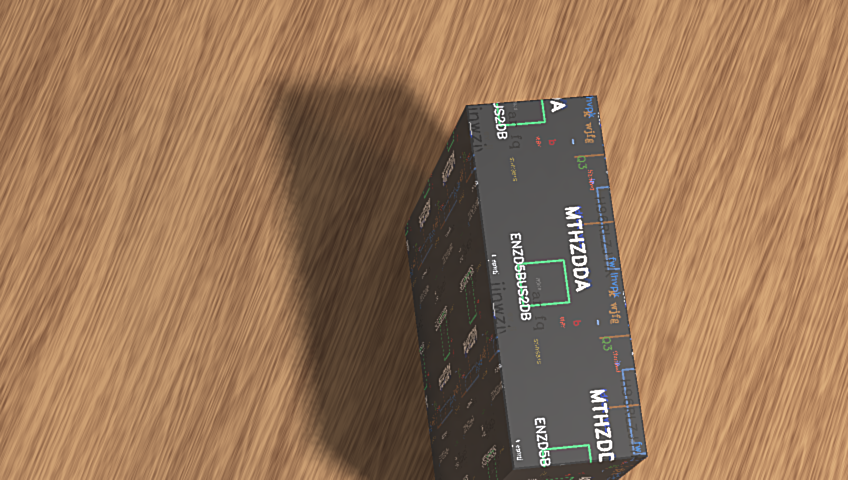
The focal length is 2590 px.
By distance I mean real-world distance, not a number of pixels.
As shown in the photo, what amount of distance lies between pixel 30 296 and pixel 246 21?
187 mm

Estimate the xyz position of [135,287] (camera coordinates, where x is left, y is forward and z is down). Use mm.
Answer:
(148, 1329, 24)

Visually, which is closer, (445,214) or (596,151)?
(596,151)

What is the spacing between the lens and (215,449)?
4.309 feet

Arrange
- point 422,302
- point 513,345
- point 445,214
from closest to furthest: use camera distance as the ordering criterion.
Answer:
1. point 513,345
2. point 445,214
3. point 422,302

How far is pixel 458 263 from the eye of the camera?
1.202m

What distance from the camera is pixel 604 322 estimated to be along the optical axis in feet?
3.713

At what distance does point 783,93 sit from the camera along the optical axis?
1403 millimetres

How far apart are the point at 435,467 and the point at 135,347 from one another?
0.540 ft

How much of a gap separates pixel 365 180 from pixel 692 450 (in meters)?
0.221

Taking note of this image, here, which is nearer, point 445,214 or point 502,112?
point 502,112

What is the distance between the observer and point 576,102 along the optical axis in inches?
45.50

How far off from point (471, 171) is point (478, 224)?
0.024m

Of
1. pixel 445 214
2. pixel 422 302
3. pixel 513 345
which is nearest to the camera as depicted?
pixel 513 345

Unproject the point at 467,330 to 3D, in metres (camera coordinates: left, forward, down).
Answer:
(-0.020, 1.193, 0.042)

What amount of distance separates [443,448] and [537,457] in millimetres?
181

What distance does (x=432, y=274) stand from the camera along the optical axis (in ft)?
4.193

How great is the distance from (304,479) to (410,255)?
0.128 m

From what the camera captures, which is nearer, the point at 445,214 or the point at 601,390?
the point at 601,390

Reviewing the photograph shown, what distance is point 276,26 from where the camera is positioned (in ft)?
4.508

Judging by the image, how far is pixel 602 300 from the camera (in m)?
1.134

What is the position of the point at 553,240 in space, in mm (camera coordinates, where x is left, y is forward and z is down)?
(-57, 1138, 0)

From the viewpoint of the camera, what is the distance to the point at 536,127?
1.150 meters
